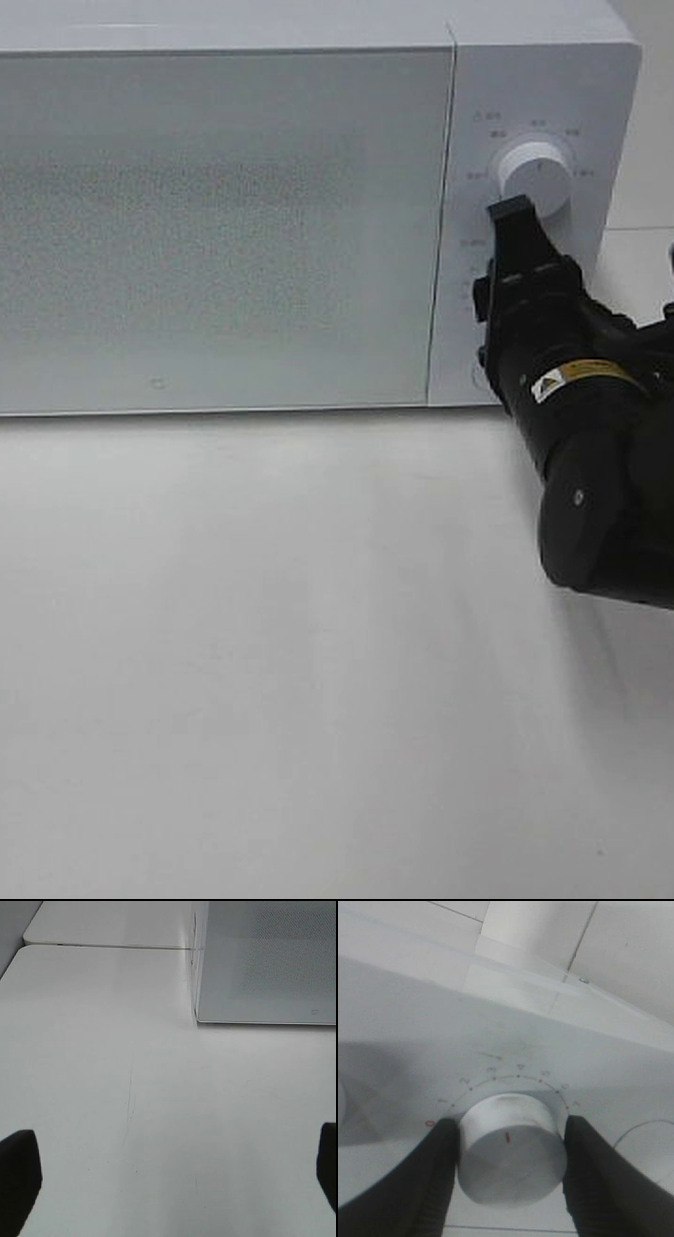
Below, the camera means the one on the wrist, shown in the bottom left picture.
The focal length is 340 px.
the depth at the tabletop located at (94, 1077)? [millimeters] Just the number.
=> 470
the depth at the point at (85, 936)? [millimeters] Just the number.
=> 707
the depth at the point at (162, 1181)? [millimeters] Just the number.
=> 378
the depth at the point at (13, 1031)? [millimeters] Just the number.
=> 526
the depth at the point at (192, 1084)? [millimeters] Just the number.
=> 462
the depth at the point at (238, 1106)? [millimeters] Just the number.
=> 440
